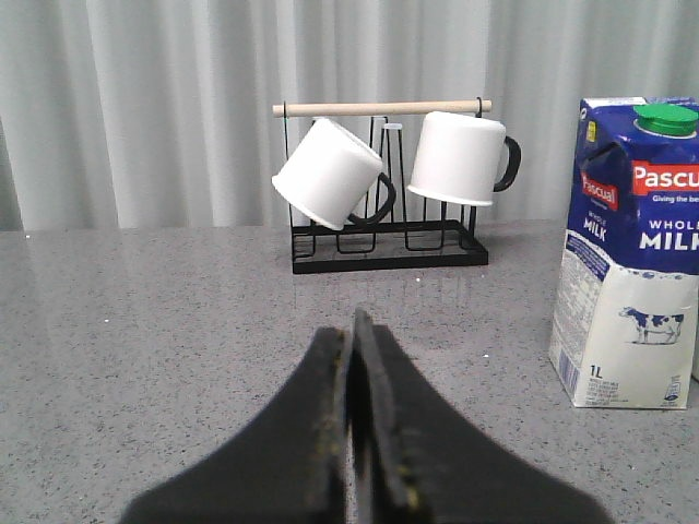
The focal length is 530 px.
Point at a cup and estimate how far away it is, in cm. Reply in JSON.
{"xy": [460, 147], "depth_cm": 54.4}
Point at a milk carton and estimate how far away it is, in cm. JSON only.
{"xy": [625, 317], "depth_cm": 34.0}
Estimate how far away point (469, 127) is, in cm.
53.8
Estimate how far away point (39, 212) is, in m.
0.76
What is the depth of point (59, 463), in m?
0.33
